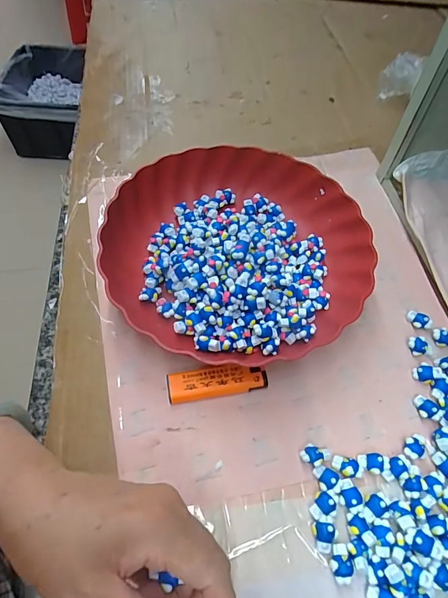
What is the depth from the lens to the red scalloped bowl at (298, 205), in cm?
36.4
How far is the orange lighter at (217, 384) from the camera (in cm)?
30.8
